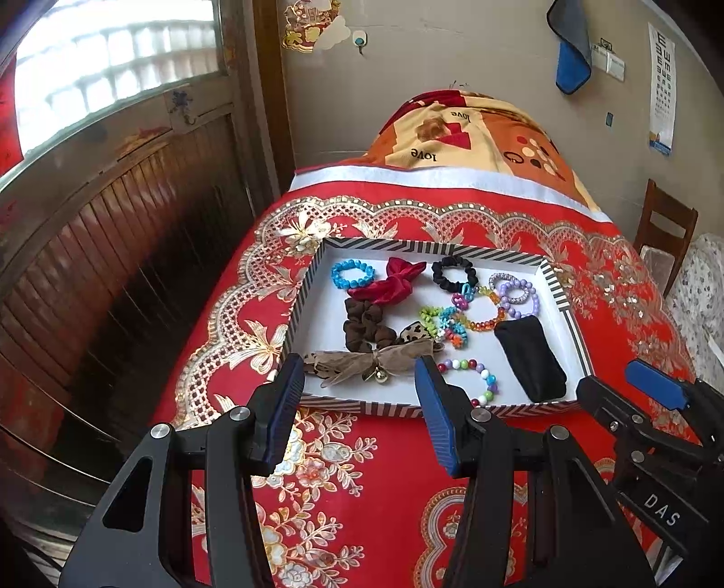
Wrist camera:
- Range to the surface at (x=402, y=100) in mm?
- About 639 millimetres.
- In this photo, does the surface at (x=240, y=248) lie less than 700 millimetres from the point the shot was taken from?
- yes
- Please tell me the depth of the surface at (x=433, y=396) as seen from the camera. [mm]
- It's roughly 89 millimetres from the lens.
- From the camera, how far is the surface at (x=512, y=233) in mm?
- 414 millimetres or so.
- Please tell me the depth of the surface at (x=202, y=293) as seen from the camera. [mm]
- 506 millimetres.
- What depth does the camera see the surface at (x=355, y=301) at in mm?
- The surface at (x=355, y=301) sits about 307 millimetres away.
